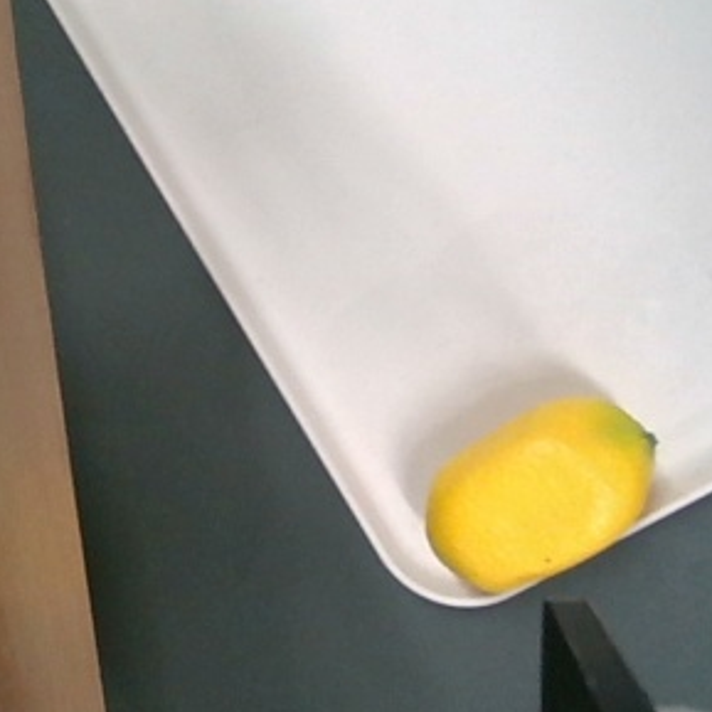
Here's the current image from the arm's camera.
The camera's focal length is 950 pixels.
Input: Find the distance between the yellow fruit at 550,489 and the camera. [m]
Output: Measured from the camera, the yellow fruit at 550,489 is 0.306 m away.
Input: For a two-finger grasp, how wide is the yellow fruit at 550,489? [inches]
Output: The yellow fruit at 550,489 measures 1.9 in across.
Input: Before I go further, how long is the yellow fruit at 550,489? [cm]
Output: The physical length of the yellow fruit at 550,489 comes to roughly 8.0 cm.
